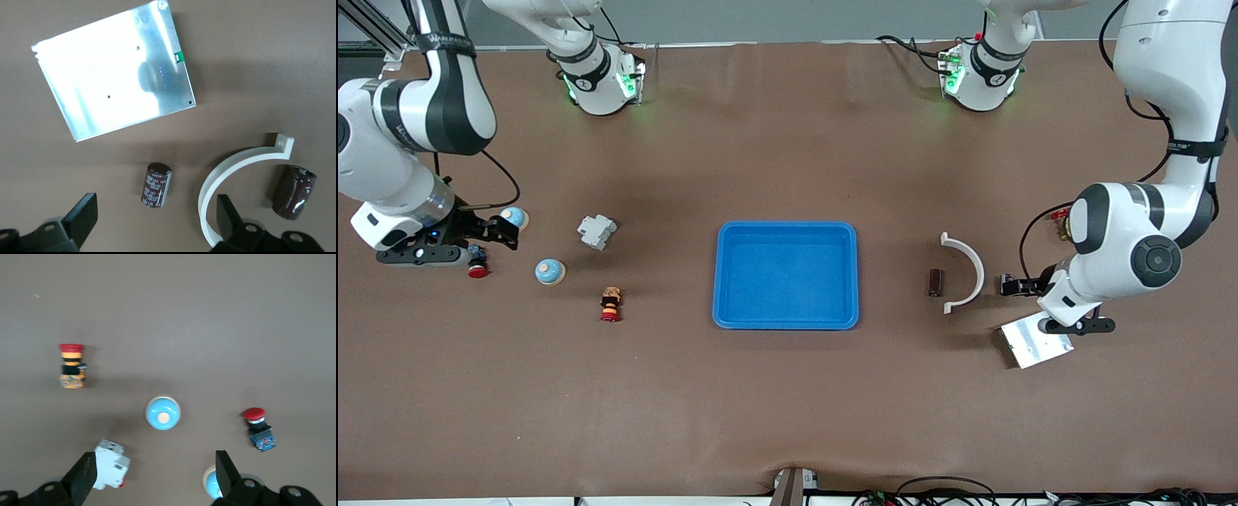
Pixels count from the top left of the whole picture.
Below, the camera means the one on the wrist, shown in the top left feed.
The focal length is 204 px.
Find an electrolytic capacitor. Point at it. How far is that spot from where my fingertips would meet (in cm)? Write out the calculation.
Where the fingertips would meet: at (156, 205), depth ≈ 16.4 cm
Electrolytic capacitor: at (157, 185), depth ≈ 23.4 cm
Forward = object depth - fingertip depth = 23.4 - 16.4 = 7.0 cm
Right of the fingertips ≈ -0.4 cm
Down from the fingertips ≈ 0.4 cm
Distance = √(forward² + right² + down²) = √(7.0² + (-0.4)² + 0.4²) = 7.0 cm
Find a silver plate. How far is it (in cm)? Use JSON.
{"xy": [113, 73], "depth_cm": 19.0}
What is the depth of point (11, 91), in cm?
23.4
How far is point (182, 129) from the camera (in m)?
0.24
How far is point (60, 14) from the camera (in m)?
0.21
